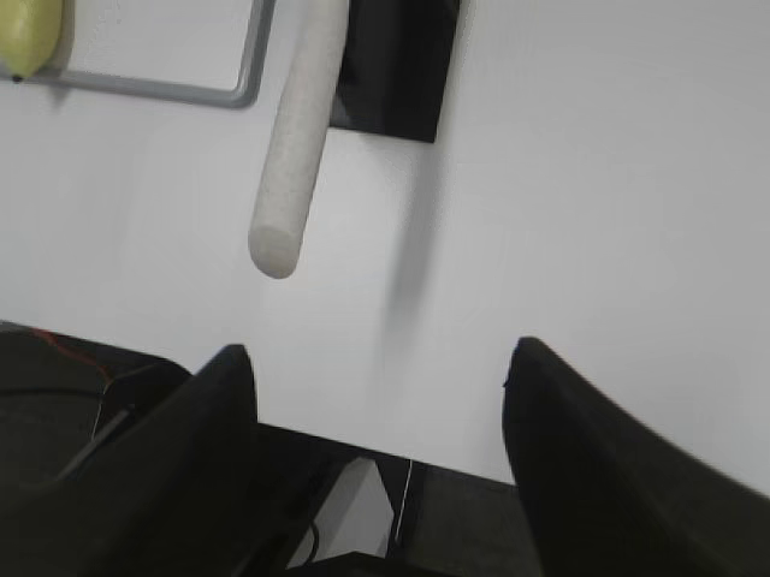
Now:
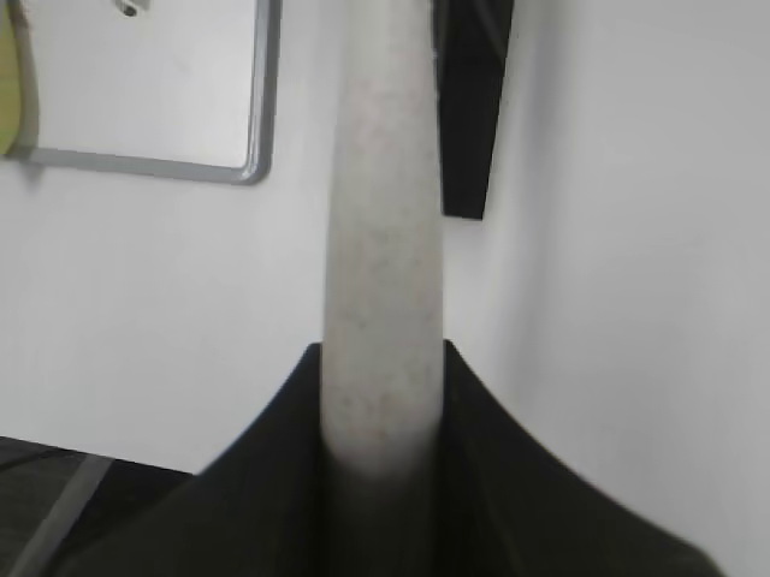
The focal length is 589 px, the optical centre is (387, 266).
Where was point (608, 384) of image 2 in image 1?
[542, 290]
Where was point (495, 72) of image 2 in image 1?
[449, 18]
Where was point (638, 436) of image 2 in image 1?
[569, 340]
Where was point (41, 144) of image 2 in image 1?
[70, 67]
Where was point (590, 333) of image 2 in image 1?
[526, 244]
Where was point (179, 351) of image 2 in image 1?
[165, 250]
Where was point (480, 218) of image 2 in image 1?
[432, 142]
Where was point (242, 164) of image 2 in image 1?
[235, 86]
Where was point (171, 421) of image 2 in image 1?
[151, 313]
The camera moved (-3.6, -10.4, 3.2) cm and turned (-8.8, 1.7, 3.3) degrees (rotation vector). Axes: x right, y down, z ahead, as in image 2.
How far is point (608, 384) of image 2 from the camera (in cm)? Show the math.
In image 1: (542, 290)
Lens distortion: small
Corrected for the turn = (542, 290) rotated by (8.8, -1.7, -3.3) degrees = (523, 191)
Parallax in y = 191 - 384 = -193 px
Pixels from centre = 191 - 266 = -75 px
Depth = (focal length · move down - pixels from centre · move ahead) / parallax = (589 · (-10.4) - (-75) · 3.2) / (-193) = (-6125.6 - (-240)) / (-193) = -5885.6 / (-193) = 30.5 cm
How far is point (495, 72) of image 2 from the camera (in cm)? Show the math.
In image 1: (449, 18)
Lens distortion: small
Corrected for the turn = (449, 18) rotated by (8.8, -1.7, -3.3) degrees = (417, -99)
Parallax in y = -99 - 72 = -171 px
Pixels from centre = -99 - 266 = -365 px
Depth = (focal length · move down - pixels from centre · move ahead) / parallax = (589 · (-10.4) - (-365) · 3.2) / (-171) = (-6125.6 - (-1168)) / (-171) = -4957.6 / (-171) = 29.0 cm
